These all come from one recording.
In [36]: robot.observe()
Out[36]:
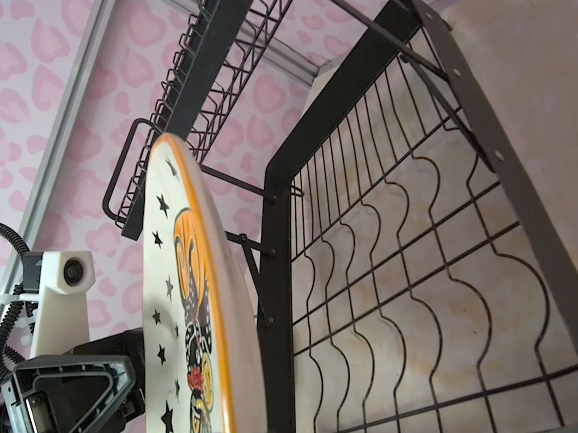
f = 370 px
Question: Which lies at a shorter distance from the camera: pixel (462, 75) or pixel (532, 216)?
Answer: pixel (532, 216)

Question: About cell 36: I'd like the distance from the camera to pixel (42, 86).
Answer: 603 mm

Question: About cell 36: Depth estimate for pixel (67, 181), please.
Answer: 631 mm

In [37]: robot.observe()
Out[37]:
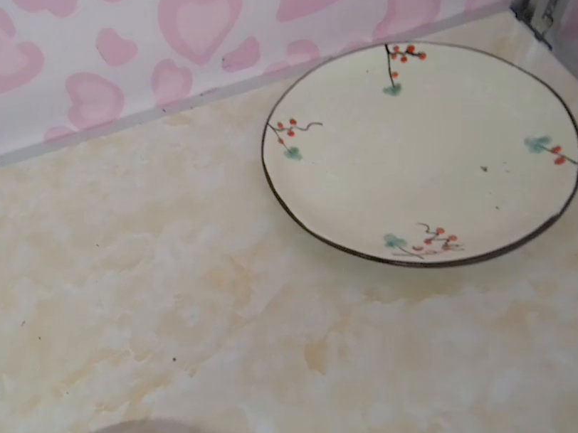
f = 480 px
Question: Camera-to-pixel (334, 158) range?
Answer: 388 mm

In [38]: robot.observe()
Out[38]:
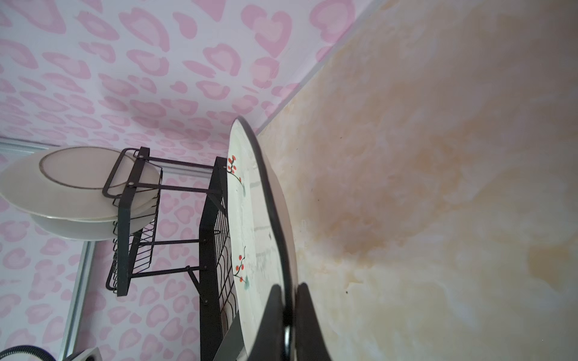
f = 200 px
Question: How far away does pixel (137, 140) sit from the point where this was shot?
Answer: 641 mm

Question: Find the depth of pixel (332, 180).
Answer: 255 mm

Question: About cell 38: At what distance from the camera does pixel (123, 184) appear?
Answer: 380 mm

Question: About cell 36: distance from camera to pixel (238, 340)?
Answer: 91 mm

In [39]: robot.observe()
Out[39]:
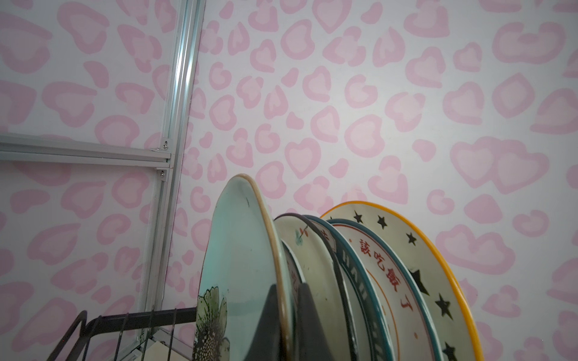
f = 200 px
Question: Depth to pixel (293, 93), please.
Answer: 405 mm

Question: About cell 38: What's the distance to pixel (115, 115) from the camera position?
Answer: 514 mm

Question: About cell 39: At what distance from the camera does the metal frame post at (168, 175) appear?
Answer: 454 mm

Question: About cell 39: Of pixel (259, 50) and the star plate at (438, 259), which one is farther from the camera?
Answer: pixel (259, 50)

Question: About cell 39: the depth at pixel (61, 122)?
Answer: 301 mm

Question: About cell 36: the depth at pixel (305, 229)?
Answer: 507 mm

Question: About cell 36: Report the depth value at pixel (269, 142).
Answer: 790 mm

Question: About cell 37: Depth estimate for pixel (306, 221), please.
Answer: 348 mm

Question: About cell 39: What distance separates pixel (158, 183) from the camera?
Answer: 459 mm

